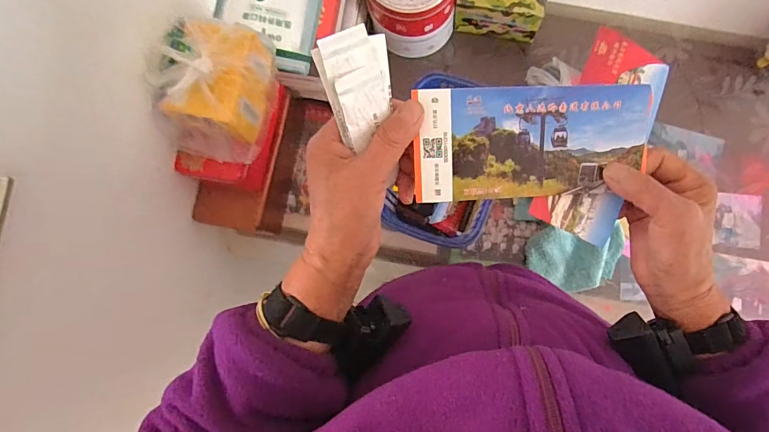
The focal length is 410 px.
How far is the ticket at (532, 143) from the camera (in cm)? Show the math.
Opposite edges: (414, 146), (648, 139)
Physical size ≈ 16.9 cm
Size in pixels = sqrt((648 - 414)^2 + (146 - 139)^2) = 234 px
Depth = focal length * physical size / size in pixels = 410 * 16.9 / 234 = 29.6 cm
